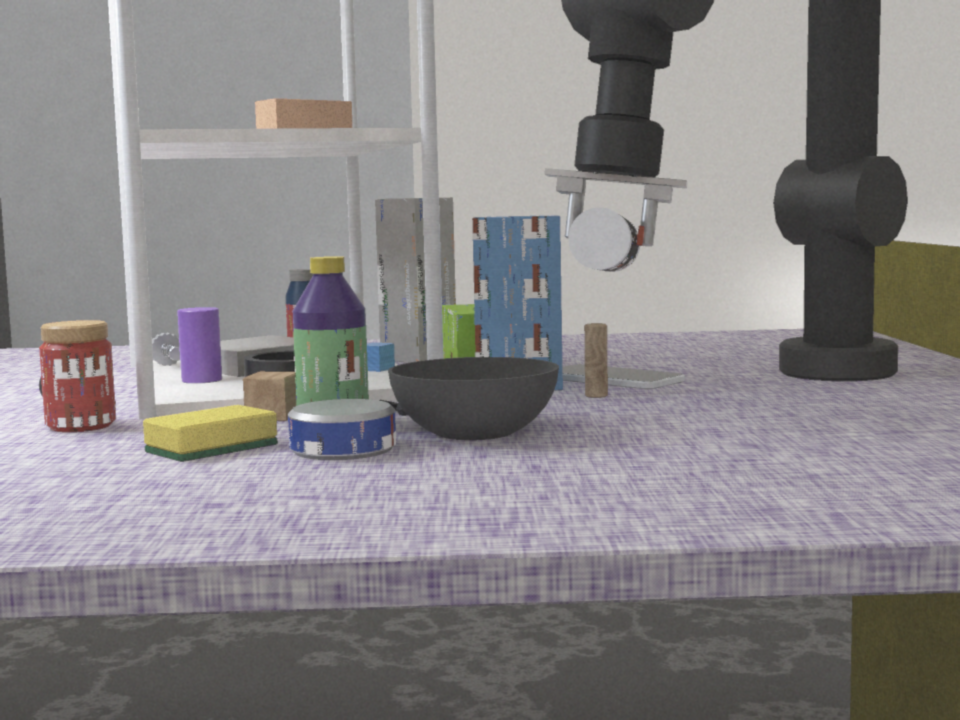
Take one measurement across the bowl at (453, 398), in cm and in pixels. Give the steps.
Real size: about 12.6 cm
Endpoints: (396, 398), (550, 398)
Size in pixels = 550 - 396 = 154 px
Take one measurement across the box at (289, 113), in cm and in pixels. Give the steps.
Real size: about 11.1 cm
Endpoints: (256, 113), (351, 113)
Size in pixels = 351 - 256 = 95 px
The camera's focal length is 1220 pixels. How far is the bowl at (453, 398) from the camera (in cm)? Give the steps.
Distance from the camera = focal length * real size / size in pixels = 1220 * 12.6 / 154 = 99.8 cm
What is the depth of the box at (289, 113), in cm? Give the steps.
Distance from the camera = focal length * real size / size in pixels = 1220 * 11.1 / 95 = 142.5 cm
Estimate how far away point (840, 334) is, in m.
1.283
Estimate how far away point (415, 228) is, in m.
1.457
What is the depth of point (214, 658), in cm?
217.4
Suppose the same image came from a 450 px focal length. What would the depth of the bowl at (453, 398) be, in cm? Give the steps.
Distance from the camera = focal length * real size / size in pixels = 450 * 12.6 / 154 = 36.8 cm
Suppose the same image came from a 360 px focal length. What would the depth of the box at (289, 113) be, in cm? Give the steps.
Distance from the camera = focal length * real size / size in pixels = 360 * 11.1 / 95 = 42.1 cm
